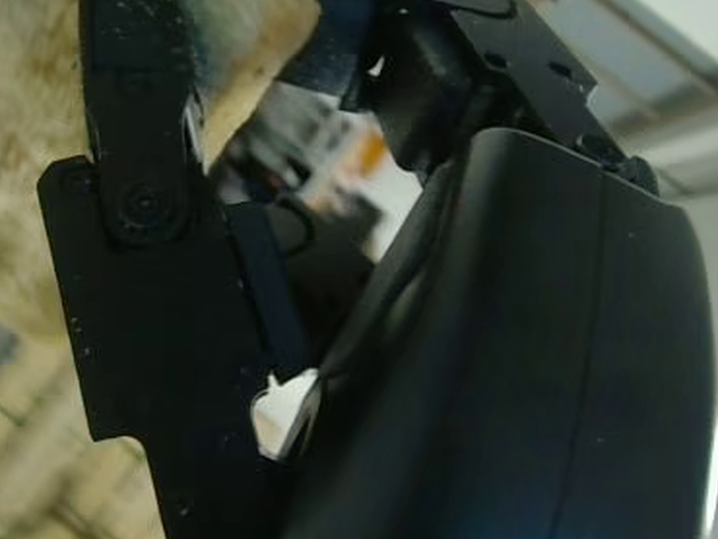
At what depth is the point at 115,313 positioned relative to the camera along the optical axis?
0.228ft

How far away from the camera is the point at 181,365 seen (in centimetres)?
7.0

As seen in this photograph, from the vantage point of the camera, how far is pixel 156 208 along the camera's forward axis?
0.072 metres

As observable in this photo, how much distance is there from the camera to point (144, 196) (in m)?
0.072
